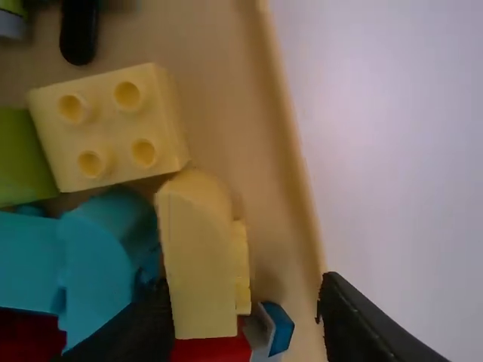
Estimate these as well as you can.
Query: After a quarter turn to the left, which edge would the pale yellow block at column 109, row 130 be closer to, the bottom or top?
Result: bottom
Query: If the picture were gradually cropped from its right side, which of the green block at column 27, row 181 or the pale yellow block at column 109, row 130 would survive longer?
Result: the green block
